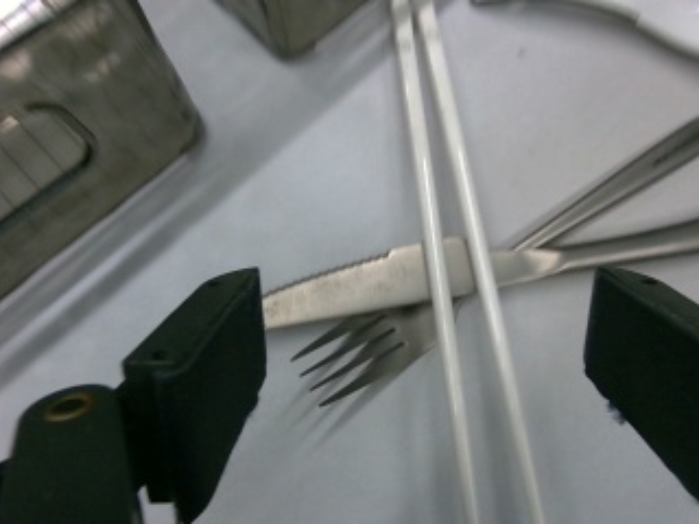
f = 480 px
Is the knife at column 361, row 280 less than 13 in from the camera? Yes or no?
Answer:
yes
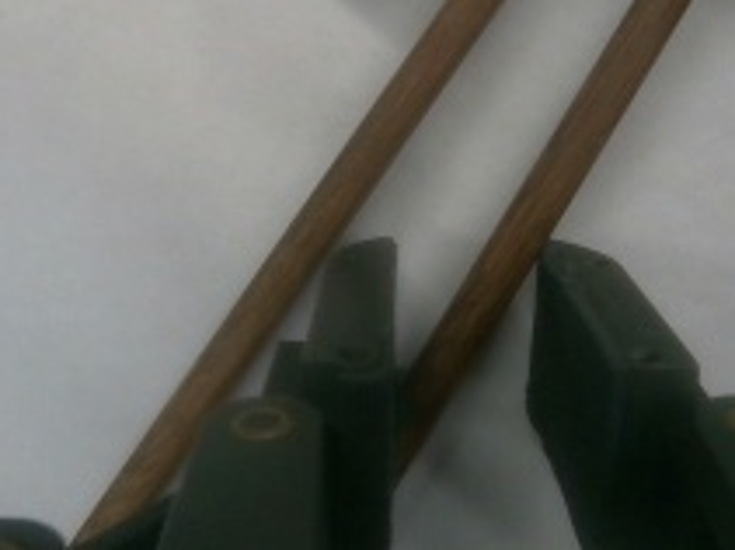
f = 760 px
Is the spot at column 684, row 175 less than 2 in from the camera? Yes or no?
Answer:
no
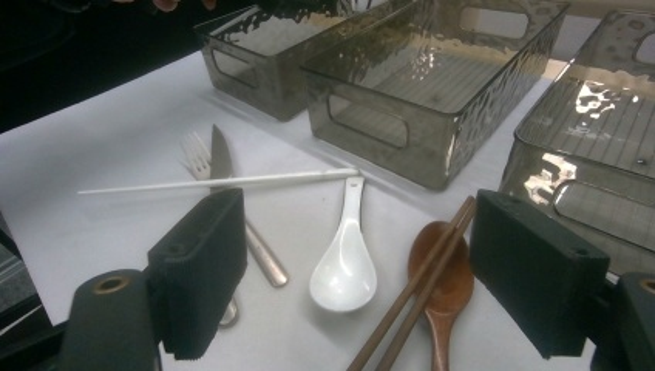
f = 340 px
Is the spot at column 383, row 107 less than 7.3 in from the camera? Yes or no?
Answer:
no
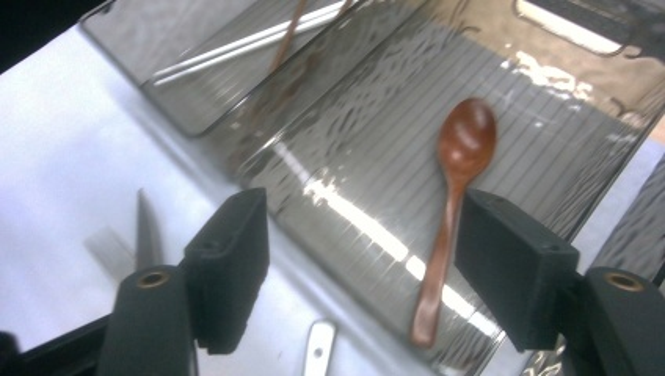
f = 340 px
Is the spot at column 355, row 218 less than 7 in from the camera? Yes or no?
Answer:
no
